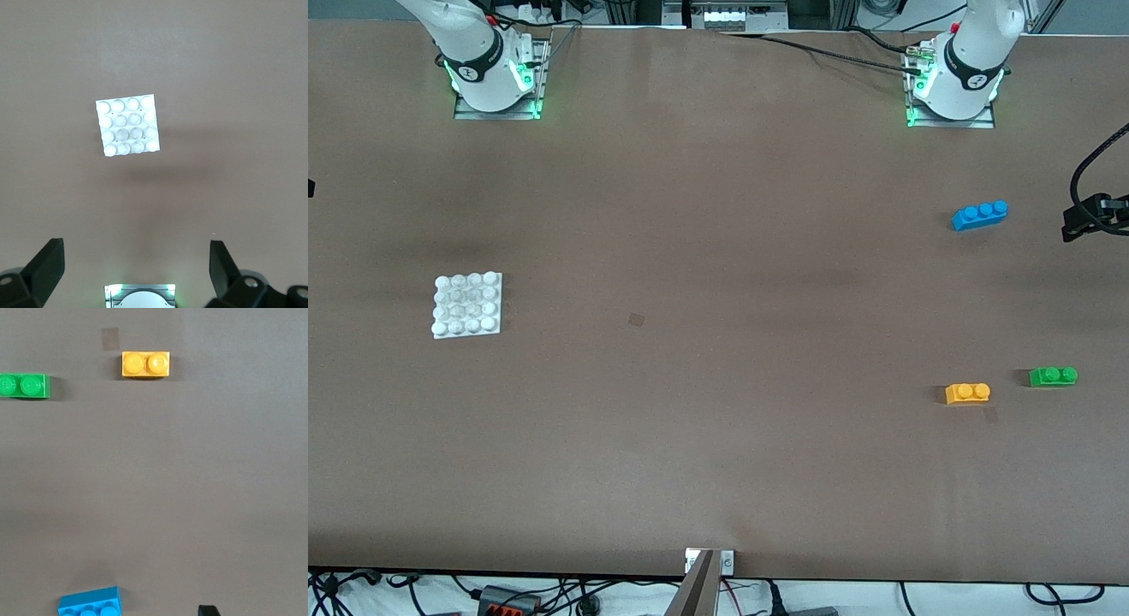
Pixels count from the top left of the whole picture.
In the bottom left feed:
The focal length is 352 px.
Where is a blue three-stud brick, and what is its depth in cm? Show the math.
Location: (89, 607)
Endpoints: (58, 614), (121, 603)
Apparent span = √((121 − 58)² + (614 − 603)²) = 64 px
True span ≈ 9.9 cm
Distance = focal length × true span / apparent span = 352 × 9.9 / 64 = 54.5 cm
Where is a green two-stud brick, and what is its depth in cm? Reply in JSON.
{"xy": [23, 384], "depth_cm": 45.7}
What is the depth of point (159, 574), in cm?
56.9
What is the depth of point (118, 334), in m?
0.49
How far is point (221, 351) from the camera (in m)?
0.49
